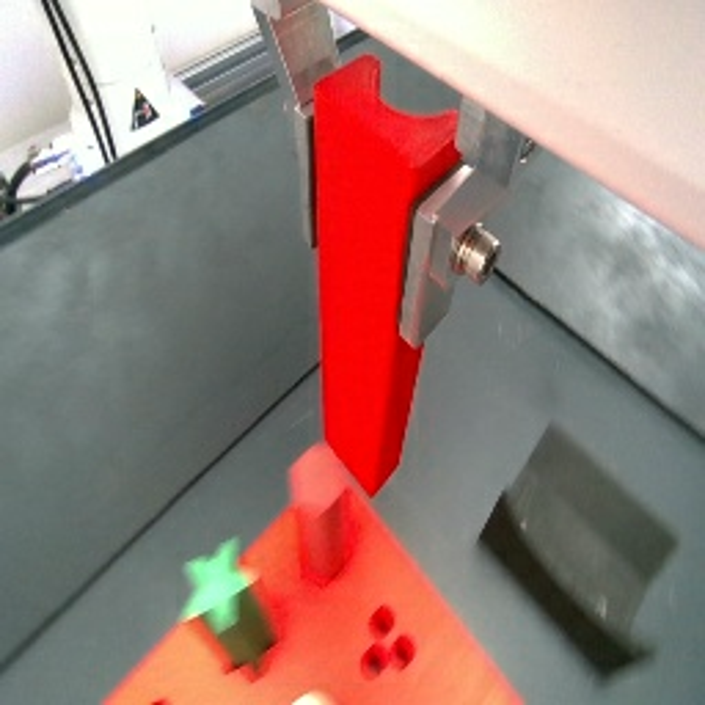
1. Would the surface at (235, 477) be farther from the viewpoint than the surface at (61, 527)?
yes
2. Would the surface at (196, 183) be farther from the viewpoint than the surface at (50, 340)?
yes
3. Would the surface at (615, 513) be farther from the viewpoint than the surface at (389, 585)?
yes
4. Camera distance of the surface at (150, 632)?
35.2 cm
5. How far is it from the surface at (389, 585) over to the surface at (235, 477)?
17.3 cm
